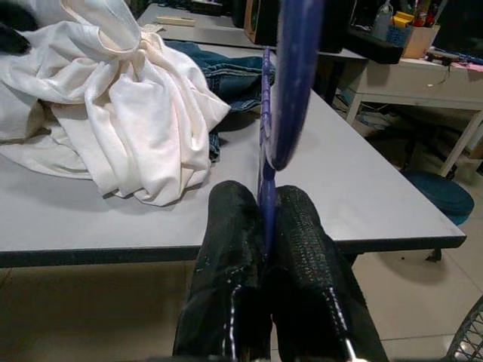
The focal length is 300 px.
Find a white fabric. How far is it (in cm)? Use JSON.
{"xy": [133, 105], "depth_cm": 25.7}
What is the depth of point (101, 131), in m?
0.24
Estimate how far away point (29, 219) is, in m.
0.22
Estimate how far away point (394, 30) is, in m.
0.97
